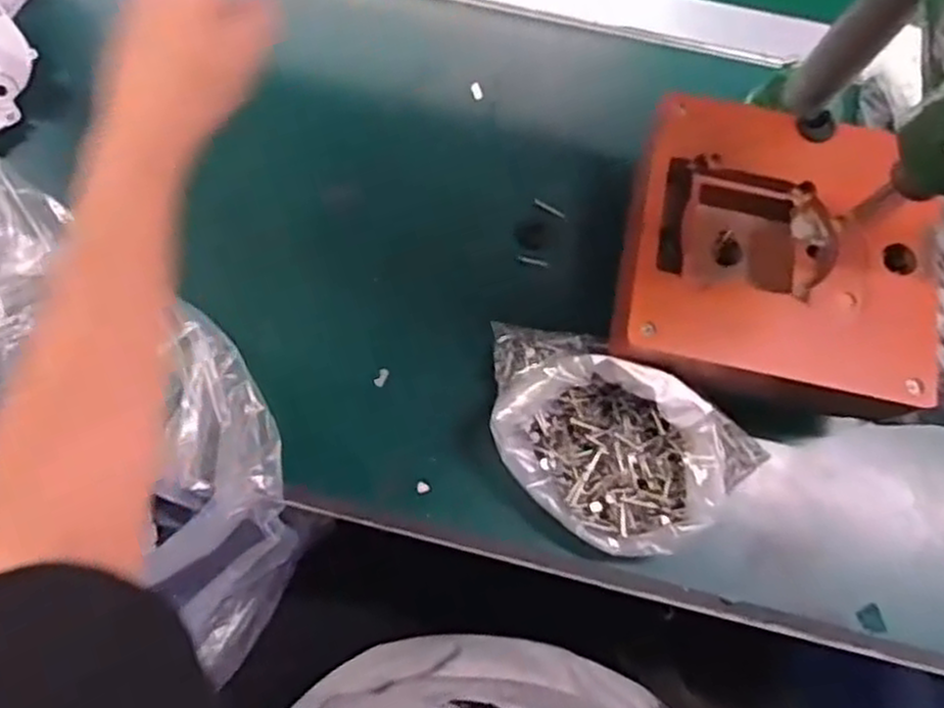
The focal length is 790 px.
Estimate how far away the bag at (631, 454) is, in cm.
42.6
